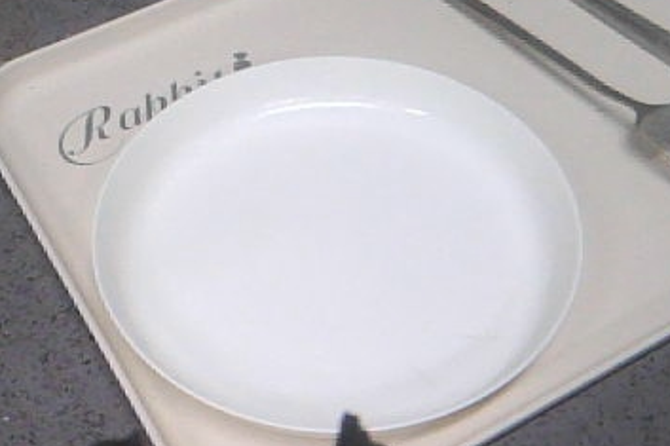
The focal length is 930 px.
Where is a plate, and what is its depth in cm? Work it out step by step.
Pixel: (335, 236)
Opposite edges: (93, 245), (579, 245)
Size in pixels = 579 - 93 = 486 px
Physical size ≈ 18.3 cm
Distance from the camera = focal length · physical size / size in pixels = 930 · 18.3 / 486 = 35.0 cm
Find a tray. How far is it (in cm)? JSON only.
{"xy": [55, 112], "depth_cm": 42.8}
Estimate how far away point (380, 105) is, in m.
0.412
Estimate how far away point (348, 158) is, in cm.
39.8
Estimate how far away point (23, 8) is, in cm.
47.9
